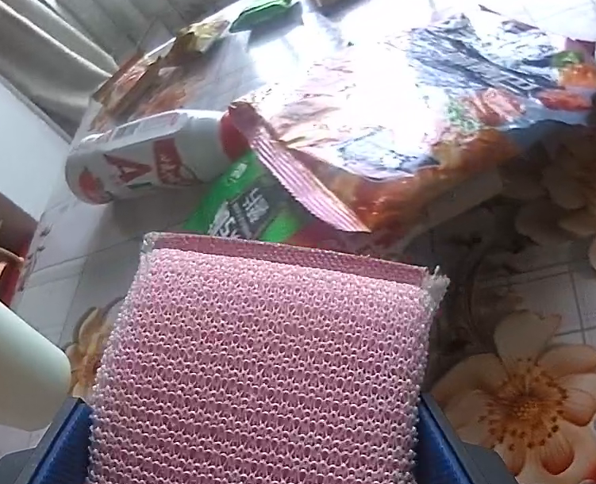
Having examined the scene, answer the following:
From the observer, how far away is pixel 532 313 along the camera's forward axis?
0.194m

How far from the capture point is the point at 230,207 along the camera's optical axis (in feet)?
0.862

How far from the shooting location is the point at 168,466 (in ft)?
0.312

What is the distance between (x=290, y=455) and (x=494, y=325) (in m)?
0.136

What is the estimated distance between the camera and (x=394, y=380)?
0.105 meters

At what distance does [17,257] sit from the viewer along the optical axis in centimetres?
106.6

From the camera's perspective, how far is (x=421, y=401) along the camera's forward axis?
10.6cm

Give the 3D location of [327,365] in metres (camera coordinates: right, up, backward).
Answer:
(0.007, -0.027, -0.108)

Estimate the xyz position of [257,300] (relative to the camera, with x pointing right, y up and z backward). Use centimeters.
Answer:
(-1.0, -1.4, -11.9)

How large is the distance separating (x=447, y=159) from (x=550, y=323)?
81 millimetres

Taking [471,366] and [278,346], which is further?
[471,366]

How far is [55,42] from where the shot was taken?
120.5 cm

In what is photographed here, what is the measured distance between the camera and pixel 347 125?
0.727 feet

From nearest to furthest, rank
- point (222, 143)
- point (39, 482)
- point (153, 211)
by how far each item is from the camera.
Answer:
1. point (39, 482)
2. point (222, 143)
3. point (153, 211)

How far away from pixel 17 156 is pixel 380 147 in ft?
3.930

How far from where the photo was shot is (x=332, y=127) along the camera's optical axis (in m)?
0.224

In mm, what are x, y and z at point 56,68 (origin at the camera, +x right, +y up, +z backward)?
(-682, 520, -1241)

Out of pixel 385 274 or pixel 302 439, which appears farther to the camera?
pixel 385 274

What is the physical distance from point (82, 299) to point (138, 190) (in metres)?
0.103

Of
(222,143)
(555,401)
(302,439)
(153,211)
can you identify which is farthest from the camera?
(153,211)

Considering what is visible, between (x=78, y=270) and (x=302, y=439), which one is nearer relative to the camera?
(x=302, y=439)

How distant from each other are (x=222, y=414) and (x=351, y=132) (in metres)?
0.149
